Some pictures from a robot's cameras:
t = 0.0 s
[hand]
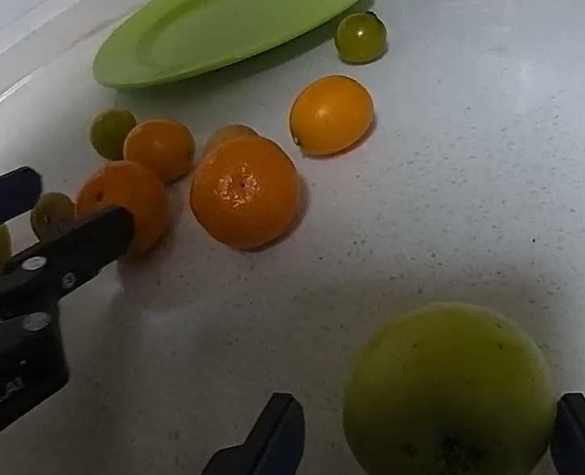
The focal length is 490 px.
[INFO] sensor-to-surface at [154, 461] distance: 148 mm.
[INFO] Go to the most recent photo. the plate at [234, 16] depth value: 359 mm.
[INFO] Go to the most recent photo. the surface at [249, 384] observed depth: 157 mm.
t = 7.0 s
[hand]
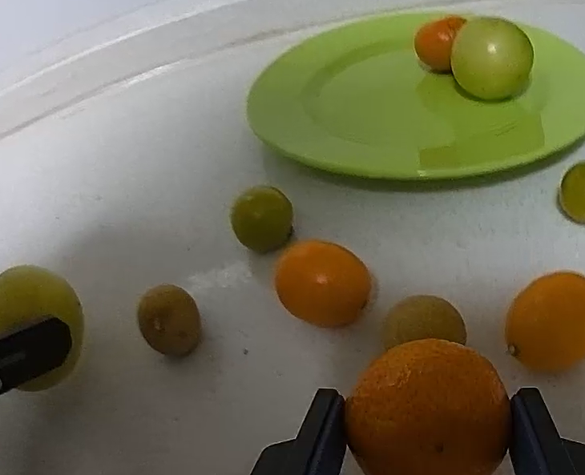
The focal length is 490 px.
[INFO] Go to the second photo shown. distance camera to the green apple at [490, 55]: 246 mm.
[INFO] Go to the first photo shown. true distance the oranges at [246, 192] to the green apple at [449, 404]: 107 mm.
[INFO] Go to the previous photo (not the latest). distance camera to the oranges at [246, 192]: 172 mm.
